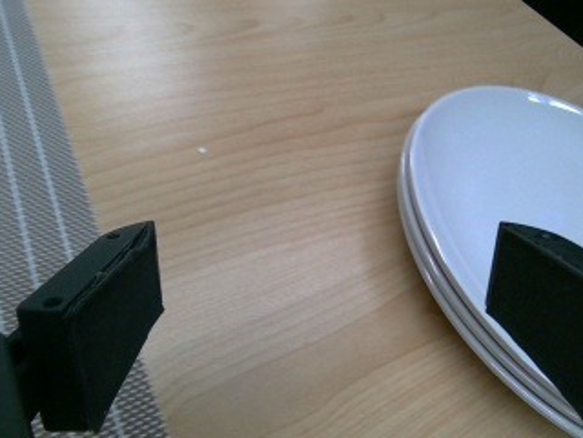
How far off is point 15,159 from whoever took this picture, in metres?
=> Somewhere near 0.169 metres.
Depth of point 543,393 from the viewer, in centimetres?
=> Around 14.0 centimetres.
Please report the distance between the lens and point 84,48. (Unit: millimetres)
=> Its depth is about 220 millimetres.
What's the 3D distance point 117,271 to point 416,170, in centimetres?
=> Around 14.6 centimetres.
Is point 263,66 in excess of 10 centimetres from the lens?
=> yes
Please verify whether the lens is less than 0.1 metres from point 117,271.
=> yes
